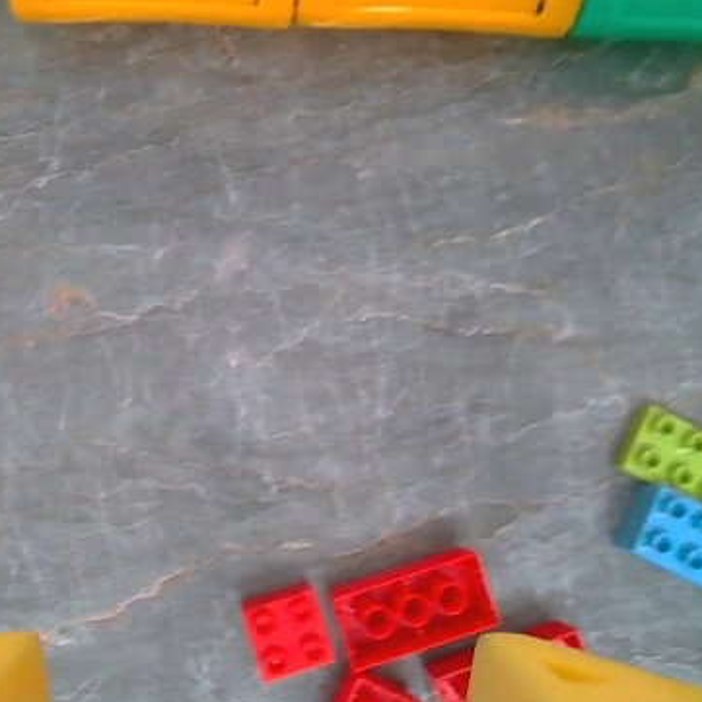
Increasing the gripper's distance from the blue brick at x=669, y=529 requires a lateral move to the left.
To line up with the gripper, the lime green brick at x=673, y=452 must be moved to the left in this image.
